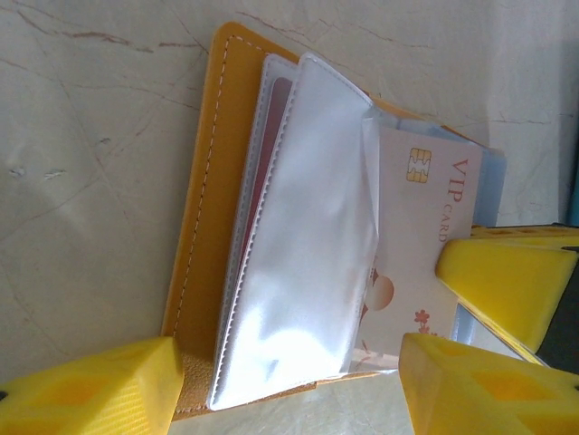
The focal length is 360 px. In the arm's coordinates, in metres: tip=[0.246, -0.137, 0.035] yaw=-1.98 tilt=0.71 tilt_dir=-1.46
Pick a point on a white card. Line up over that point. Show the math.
White card: pixel (425, 236)
Going straight down, the gripper lands at: (264, 338)
Gap right in the picture ~ 0.067 m
Gap up in the picture ~ 0.024 m
Picture right, in the arm's axes = (cos(yaw), sin(yaw)) = (cos(-1.98), sin(-1.98)) = (-0.398, -0.917)
Picture up, in the arm's axes = (-sin(yaw), cos(yaw)) = (0.917, -0.398)
Move = gap right * picture right + gap up * picture up = 0.067 * (-0.398, -0.917) + 0.024 * (0.917, -0.398) = (-0.005, -0.071) m
Goal = tip + move = (0.246, -0.137) + (-0.005, -0.071) = (0.241, -0.208) m
Length of the move = sqrt((-0.005)**2 + (-0.071)**2) = 0.071 m
Lined up before moving (within 0.02 m)? 0.071 >= 0.02, so no
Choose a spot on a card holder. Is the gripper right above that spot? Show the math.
Card holder: pixel (204, 181)
Going straight down, the gripper lands at: (264, 338)
Gap right in the picture ~ -0.015 m
Gap up in the picture ~ 0.045 m
Picture right, in the arm's axes = (cos(yaw), sin(yaw)) = (cos(-1.98), sin(-1.98)) = (-0.398, -0.917)
Picture up, in the arm's axes = (-sin(yaw), cos(yaw)) = (0.917, -0.398)
Move = gap right * picture right + gap up * picture up = -0.015 * (-0.398, -0.917) + 0.045 * (0.917, -0.398) = (0.047, -0.004) m
Goal = tip + move = (0.246, -0.137) + (0.047, -0.004) = (0.293, -0.141) m
Length of the move = sqrt(0.047**2 + (-0.004)**2) = 0.047 m
Lined up (within 0.02 m)? 0.047 >= 0.02, so no
